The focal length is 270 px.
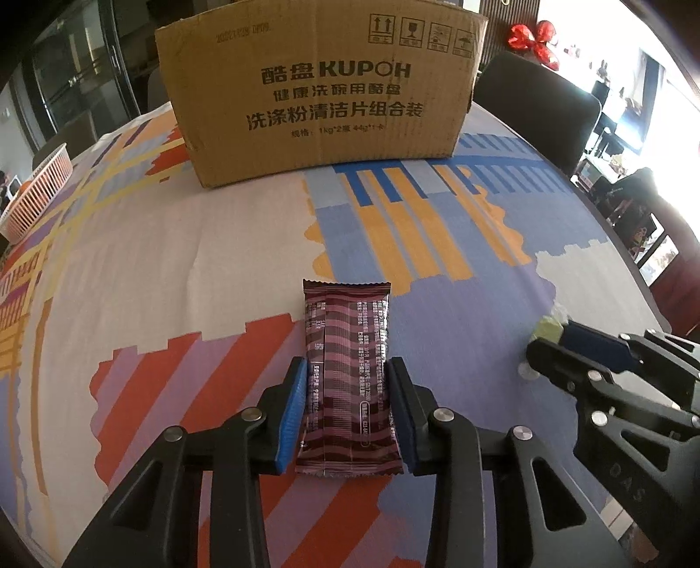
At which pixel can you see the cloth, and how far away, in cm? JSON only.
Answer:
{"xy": [174, 261], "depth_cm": 15.8}

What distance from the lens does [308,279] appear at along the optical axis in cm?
15.0

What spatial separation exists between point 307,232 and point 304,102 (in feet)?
0.31

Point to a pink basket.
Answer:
(37,192)

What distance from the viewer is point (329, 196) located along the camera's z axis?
7.33 inches

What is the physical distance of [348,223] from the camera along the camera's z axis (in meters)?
0.17

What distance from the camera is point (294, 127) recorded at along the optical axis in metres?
0.16

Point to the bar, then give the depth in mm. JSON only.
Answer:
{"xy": [347, 341], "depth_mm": 121}

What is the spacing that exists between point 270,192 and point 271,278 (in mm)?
81

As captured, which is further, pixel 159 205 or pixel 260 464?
pixel 159 205

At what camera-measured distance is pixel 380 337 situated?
12.3 centimetres

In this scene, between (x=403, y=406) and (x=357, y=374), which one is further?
(x=357, y=374)

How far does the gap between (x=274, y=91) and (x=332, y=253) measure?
0.12 metres

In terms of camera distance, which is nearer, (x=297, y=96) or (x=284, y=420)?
(x=284, y=420)

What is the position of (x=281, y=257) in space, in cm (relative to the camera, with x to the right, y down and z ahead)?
(-4.0, -2.4, 15.8)

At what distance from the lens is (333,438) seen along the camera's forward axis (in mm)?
99

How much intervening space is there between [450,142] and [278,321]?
20.6 cm

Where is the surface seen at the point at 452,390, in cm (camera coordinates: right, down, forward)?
(5.2, 4.6, 11.9)

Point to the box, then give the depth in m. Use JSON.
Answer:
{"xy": [323, 91], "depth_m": 0.143}

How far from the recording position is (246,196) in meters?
0.19

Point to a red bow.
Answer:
[531, 39]

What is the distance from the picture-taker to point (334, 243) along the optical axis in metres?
0.16
